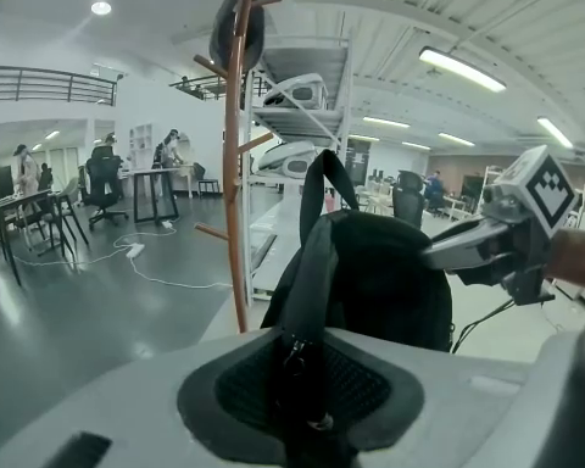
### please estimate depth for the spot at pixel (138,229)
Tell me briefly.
2.08 meters from the camera.

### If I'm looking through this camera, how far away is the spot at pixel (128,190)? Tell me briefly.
Approximately 3.46 meters.

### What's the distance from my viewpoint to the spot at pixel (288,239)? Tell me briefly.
Roughly 2.39 meters from the viewpoint.

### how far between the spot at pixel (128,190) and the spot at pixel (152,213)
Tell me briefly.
approx 2.00 meters

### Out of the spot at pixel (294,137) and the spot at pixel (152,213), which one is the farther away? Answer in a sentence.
The spot at pixel (152,213) is the farther one.

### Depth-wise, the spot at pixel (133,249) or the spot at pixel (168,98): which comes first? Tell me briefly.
Should be the spot at pixel (133,249).

